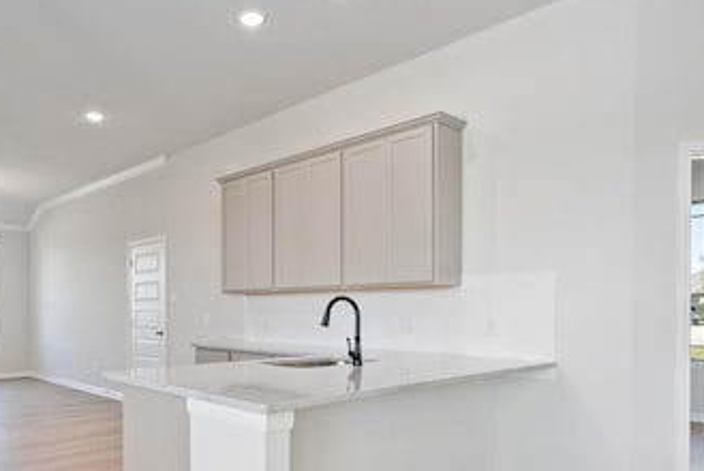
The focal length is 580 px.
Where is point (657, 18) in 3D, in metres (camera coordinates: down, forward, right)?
(-1.10, 3.59, 1.55)

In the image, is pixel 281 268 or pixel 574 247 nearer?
pixel 574 247

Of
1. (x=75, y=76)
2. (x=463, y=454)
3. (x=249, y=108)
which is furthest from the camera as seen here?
(x=249, y=108)

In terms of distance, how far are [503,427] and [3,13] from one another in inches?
152

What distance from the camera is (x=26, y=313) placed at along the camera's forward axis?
9012 millimetres

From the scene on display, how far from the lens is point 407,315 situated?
163 inches

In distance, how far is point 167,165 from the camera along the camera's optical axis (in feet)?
21.1

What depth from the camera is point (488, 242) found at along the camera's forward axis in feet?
12.6

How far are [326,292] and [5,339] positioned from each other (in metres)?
7.07

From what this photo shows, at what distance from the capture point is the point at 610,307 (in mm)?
3421

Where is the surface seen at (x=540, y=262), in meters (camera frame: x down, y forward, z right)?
(0.19, 3.65, 1.06)

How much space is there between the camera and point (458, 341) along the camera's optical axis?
387 cm

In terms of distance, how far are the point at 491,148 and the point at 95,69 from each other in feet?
9.06

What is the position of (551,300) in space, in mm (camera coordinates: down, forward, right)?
(403, 3581, 1103)

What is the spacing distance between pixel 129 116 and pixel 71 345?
440 cm

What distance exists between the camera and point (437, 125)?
12.5 feet

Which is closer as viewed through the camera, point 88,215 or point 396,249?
point 396,249

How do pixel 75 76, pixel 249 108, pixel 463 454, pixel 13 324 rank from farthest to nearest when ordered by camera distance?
pixel 13 324 → pixel 249 108 → pixel 75 76 → pixel 463 454

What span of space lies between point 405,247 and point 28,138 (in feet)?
13.4

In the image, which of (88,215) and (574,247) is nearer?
(574,247)

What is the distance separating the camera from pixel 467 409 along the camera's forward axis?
3.43m

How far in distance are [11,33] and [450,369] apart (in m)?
3.26

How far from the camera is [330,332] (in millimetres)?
4647
